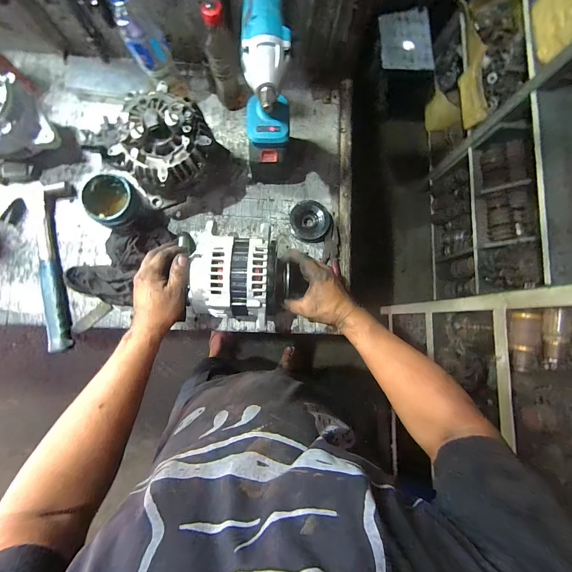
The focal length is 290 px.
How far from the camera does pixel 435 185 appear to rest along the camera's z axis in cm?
145.5

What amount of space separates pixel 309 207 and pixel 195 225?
0.778ft

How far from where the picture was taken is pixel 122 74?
23.75 inches

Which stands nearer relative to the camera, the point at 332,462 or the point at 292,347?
the point at 332,462

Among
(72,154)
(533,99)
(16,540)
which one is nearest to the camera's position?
(16,540)

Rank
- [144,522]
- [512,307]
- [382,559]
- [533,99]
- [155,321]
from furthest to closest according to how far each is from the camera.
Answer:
[533,99], [512,307], [155,321], [144,522], [382,559]

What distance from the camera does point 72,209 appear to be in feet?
1.987

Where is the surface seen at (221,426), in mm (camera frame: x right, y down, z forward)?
(-76, 166, 341)

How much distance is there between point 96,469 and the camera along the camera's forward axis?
1.178ft

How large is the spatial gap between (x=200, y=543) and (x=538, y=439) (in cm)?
74.7

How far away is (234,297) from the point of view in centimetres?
46.2

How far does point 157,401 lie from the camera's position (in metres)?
1.271

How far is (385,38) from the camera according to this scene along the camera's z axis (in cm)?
116.5

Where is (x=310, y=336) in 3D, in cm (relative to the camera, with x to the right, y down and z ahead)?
(12.3, 25.8, 147.5)

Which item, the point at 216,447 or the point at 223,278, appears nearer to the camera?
the point at 216,447

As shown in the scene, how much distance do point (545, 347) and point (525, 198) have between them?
2.331 ft

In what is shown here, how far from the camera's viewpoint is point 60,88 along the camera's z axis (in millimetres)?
622

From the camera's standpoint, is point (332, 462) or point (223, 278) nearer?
point (332, 462)

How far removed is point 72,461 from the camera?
339 millimetres

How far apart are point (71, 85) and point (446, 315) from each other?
1.197 m

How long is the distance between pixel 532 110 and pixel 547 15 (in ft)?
0.869

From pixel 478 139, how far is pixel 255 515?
144.8cm

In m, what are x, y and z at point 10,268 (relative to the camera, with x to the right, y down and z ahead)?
(-0.554, -0.036, 0.585)
